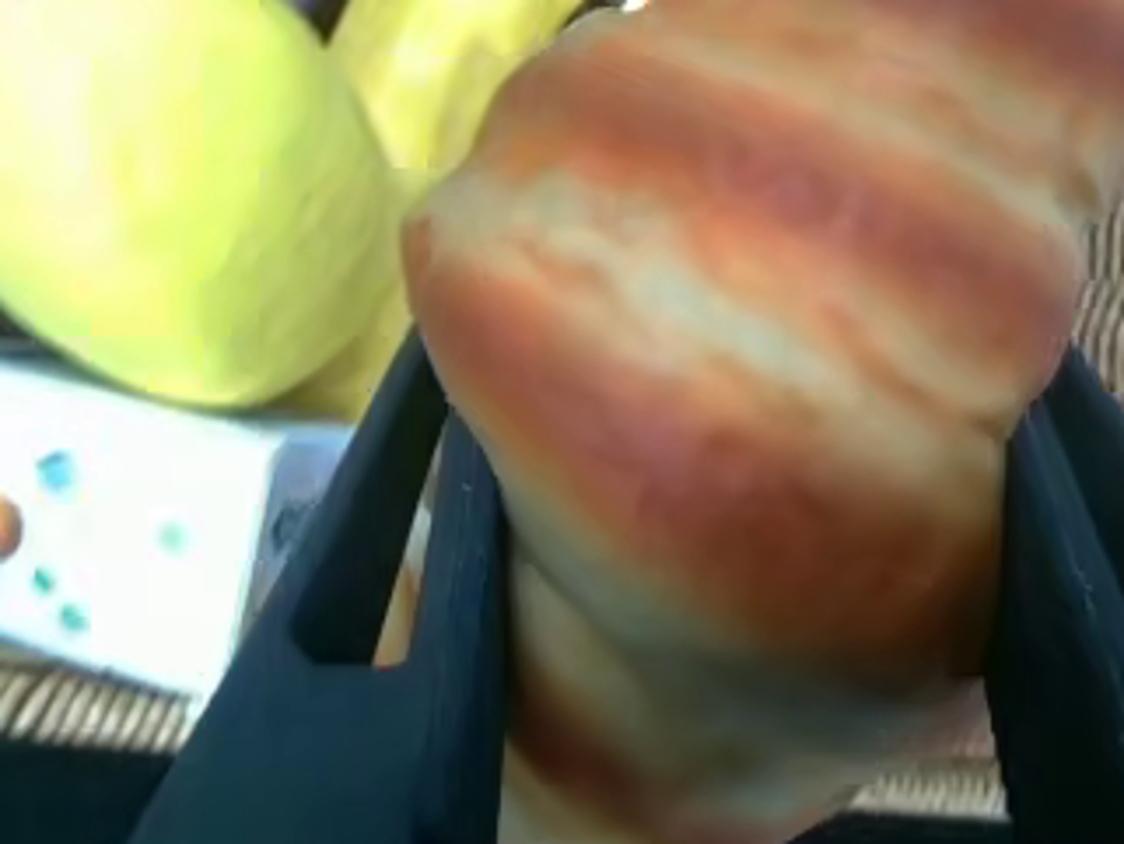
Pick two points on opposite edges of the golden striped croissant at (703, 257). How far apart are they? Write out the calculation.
Actual size ≈ 5.3 cm
Opposite edges: (463, 169), (1045, 384)
Size in the image = sqrt((1045 - 463)^2 + (384 - 169)^2) = 620 px
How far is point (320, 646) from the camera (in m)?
0.081
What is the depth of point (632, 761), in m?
0.099
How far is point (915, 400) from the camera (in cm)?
8.9
